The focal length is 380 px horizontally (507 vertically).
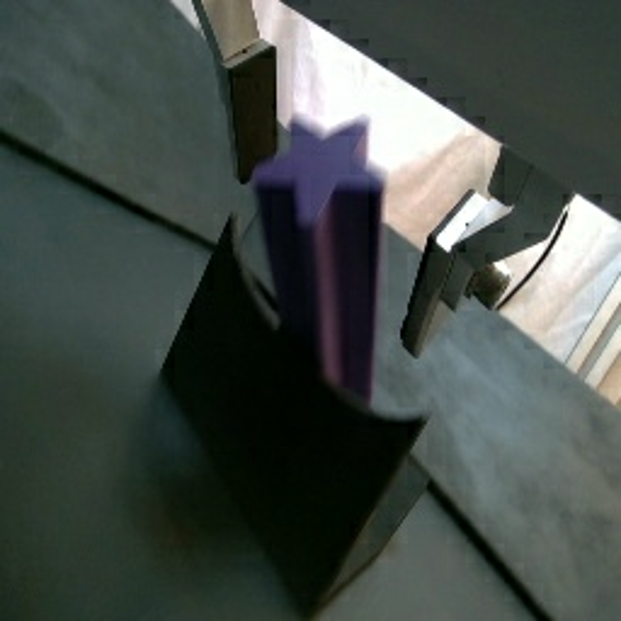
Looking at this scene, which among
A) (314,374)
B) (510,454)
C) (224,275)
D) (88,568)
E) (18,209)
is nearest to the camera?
(88,568)

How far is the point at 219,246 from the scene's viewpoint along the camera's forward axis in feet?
0.633

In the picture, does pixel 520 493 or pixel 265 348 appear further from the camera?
pixel 520 493

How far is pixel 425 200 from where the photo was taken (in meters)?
0.600

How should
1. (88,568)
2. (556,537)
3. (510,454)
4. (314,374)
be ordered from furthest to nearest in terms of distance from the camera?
(510,454)
(556,537)
(314,374)
(88,568)

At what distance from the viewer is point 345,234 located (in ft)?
0.421

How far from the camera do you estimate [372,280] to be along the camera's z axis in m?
0.142

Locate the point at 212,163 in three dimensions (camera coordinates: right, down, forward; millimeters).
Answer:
(-114, -140, 474)

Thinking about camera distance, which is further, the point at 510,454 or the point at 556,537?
the point at 510,454

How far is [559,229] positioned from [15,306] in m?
0.576

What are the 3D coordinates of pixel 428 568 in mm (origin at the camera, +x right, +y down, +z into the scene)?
(78, 119, 234)

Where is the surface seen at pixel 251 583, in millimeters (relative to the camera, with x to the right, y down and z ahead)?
(-19, 75, 140)

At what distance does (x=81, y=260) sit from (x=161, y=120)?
8.63 inches

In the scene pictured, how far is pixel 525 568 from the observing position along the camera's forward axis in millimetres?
299

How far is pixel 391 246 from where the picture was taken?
1.686 ft

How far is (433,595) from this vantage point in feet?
0.701

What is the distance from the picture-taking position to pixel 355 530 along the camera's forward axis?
14.0 cm

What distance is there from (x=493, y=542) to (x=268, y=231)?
294mm

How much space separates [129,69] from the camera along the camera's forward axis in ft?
1.259

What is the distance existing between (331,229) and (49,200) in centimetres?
24.9

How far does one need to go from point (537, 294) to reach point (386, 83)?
14.66 inches

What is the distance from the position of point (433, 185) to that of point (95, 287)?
514 mm
